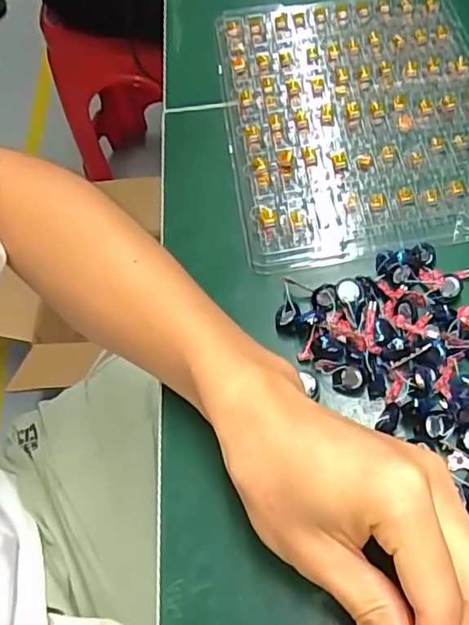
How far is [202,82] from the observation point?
46.6 cm

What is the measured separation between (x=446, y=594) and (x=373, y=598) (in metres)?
0.031

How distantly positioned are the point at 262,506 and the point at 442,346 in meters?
0.138

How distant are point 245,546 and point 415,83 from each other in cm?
35.0

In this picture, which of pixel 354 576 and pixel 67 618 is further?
pixel 67 618

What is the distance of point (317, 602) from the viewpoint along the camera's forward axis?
0.244 meters

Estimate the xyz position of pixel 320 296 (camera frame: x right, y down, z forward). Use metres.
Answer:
(0.052, -0.008, 0.322)

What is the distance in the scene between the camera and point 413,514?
17.5 centimetres

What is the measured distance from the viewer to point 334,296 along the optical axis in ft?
1.063

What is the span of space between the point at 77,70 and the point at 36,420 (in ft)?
2.681

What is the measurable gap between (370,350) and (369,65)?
25.8cm

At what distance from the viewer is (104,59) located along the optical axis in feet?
3.625

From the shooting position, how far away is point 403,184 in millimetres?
364

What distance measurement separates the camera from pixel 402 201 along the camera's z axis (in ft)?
1.168

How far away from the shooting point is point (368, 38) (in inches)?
17.54

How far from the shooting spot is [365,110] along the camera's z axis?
409 mm

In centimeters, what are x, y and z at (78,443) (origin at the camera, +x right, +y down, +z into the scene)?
(-14.2, 12.7, 54.4)

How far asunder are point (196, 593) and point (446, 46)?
16.78 inches

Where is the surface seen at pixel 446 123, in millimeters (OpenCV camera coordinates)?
(151, -132, 384)
